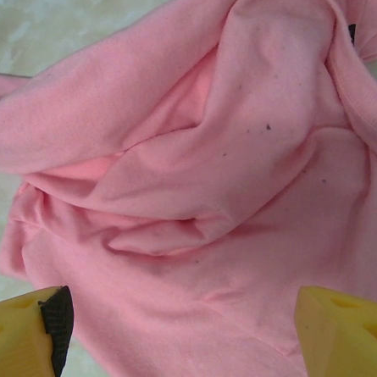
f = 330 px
[request] Operator question: how far should I jog the arm left/right and up/down to center on the pink shirt seen at column 215, row 165 (meters)?
[reply] 0.018 right, 0.000 up
[request] how far forward must the claw go to be level with the pink shirt seen at column 215, row 165
Report lengths in meters. Number only.
[reply] 0.095
